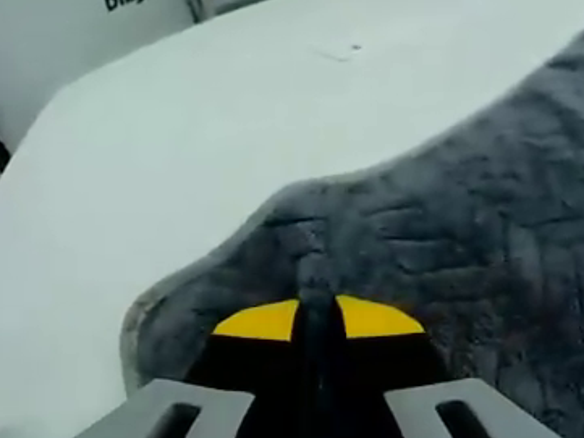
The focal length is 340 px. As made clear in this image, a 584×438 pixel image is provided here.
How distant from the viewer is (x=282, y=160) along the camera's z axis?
0.215m

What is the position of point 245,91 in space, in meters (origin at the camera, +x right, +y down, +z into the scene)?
(-0.047, -0.123, 0.318)

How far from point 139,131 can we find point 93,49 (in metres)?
2.260

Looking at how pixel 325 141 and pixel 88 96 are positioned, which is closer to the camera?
pixel 325 141

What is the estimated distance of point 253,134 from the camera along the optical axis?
0.249 meters

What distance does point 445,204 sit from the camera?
0.148m

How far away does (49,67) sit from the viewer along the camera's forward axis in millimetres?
1764

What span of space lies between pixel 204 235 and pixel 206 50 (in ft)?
1.394

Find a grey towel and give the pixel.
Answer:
(550, 201)

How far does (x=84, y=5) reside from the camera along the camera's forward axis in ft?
5.525

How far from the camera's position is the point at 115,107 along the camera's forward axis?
40.2 cm

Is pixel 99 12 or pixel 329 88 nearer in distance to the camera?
pixel 329 88

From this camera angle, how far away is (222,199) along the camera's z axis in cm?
20.2

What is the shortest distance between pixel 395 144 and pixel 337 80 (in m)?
0.120

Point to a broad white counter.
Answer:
[194,112]

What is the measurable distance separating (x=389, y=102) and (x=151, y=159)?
19.4cm

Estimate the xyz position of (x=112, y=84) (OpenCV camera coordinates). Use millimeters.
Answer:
(-320, -218, 510)

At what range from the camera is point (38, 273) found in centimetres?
19.0

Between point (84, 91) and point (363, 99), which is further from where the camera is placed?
point (84, 91)
